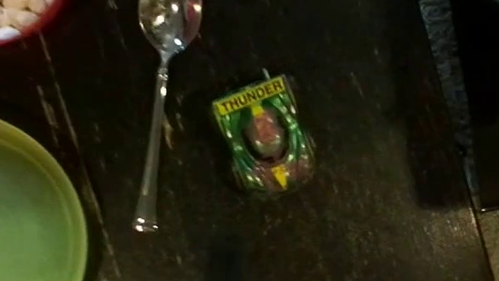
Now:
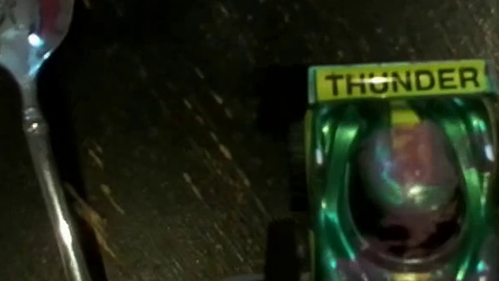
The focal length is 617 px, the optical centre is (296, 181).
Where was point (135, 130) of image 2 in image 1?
[201, 93]
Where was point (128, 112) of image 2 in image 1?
[200, 85]
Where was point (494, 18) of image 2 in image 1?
[366, 93]
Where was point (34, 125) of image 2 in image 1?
[160, 76]
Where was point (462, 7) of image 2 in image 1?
[354, 84]
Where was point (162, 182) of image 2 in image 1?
[204, 120]
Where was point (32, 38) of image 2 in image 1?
[175, 40]
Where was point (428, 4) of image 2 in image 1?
[340, 79]
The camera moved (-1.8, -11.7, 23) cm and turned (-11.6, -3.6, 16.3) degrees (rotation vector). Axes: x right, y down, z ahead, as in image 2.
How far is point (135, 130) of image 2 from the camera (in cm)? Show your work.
In image 1: (201, 93)
Lens distortion: small
Corrected for the turn = (201, 93) rotated by (11.6, 3.6, -16.3) degrees = (197, -10)
Parallax in y = -10 - 130 = -140 px
Pixels from centre = -10 - 181 = -191 px
Depth = (focal length * move down - pixels from centre * move ahead) / parallax = (617 * (-11.7) - (-191) * 23) / (-140) = (-7218.9 - (-4393)) / (-140) = -2825.9 / (-140) = 20.2 cm
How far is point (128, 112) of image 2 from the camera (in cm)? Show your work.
In image 1: (200, 85)
Lens distortion: small
Corrected for the turn = (200, 85) rotated by (11.6, 3.6, -16.3) degrees = (193, -18)
Parallax in y = -18 - 112 = -130 px
Pixels from centre = -18 - 181 = -199 px
Depth = (focal length * move down - pixels from centre * move ahead) / parallax = (617 * (-11.7) - (-199) * 23) / (-130) = (-7218.9 - (-4577)) / (-130) = -2641.9 / (-130) = 20.3 cm
